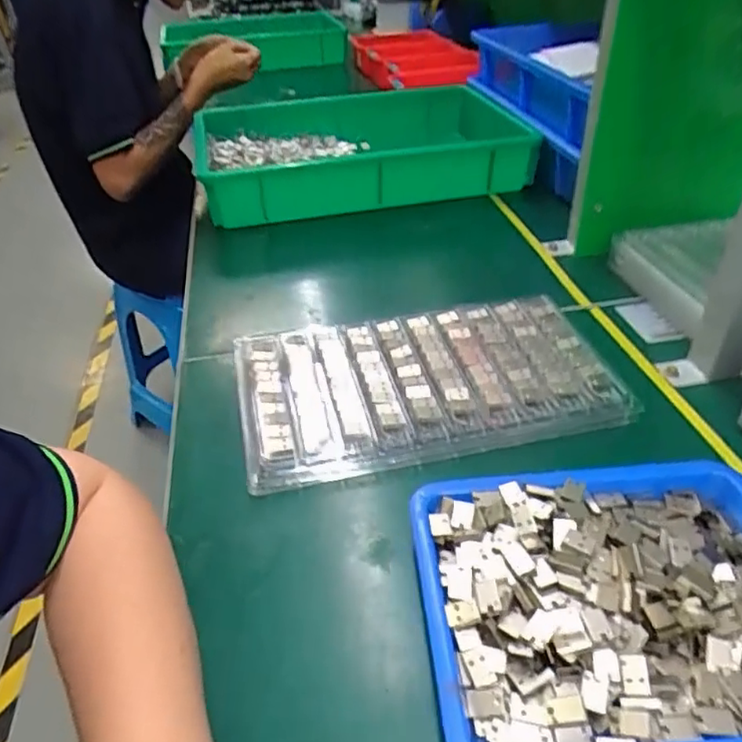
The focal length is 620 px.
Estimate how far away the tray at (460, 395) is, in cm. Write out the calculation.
Edges: (246, 474), (636, 399)
Actual size ≈ 32.3 cm
Apparent size = √((636 − 246)² + (474 − 399)²) = 397 px
Depth = focal length × actual size ÷ apparent size = 620 × 32.3 ÷ 397 = 50.4 cm
